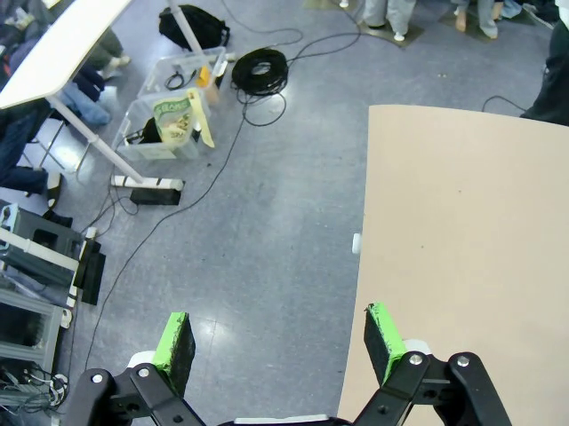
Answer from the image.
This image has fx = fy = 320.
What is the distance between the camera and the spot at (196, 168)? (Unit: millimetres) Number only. 1690
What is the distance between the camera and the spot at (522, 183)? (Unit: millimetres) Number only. 383
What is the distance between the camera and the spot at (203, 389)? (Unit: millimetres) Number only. 1293
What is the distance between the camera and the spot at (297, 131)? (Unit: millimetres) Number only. 1611
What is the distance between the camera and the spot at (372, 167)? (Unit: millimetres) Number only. 443
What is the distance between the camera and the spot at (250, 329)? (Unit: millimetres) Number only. 1343
